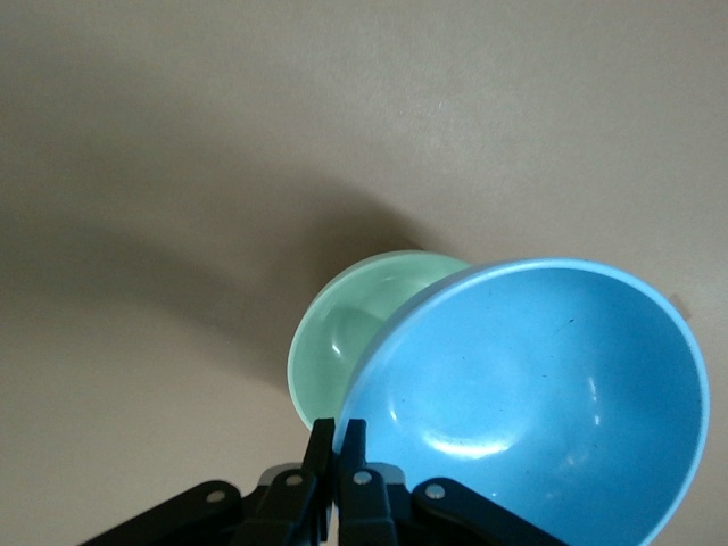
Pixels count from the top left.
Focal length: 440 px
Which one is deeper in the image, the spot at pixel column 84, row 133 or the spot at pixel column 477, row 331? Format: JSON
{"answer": "spot at pixel column 84, row 133"}
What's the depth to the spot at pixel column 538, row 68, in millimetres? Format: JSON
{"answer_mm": 252}
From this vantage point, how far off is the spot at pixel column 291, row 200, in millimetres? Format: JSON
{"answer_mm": 258}
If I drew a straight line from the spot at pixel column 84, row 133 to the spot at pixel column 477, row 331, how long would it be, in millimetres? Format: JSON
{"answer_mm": 222}
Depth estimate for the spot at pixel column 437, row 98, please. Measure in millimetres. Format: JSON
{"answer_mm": 249}
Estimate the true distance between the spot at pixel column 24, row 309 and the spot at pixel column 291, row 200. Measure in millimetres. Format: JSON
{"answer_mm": 170}
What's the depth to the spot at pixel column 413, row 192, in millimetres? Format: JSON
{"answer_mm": 267}
